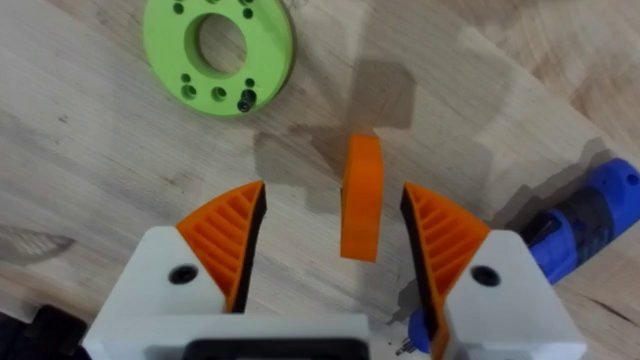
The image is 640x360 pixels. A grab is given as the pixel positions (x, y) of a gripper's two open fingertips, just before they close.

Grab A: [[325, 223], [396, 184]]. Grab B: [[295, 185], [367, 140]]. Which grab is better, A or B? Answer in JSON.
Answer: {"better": "A", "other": "misses"}

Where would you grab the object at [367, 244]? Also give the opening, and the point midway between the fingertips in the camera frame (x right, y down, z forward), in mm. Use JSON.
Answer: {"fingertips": [[326, 194], [397, 205]], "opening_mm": 42, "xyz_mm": [22, 15, 214]}

